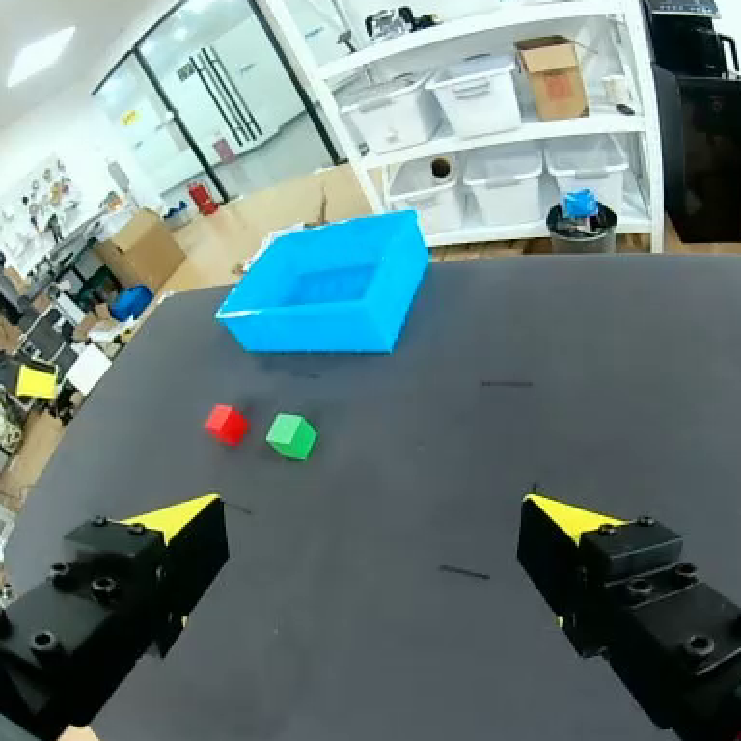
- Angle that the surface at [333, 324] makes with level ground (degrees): 88
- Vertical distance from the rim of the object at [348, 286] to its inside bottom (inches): 3
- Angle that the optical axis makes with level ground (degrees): 43
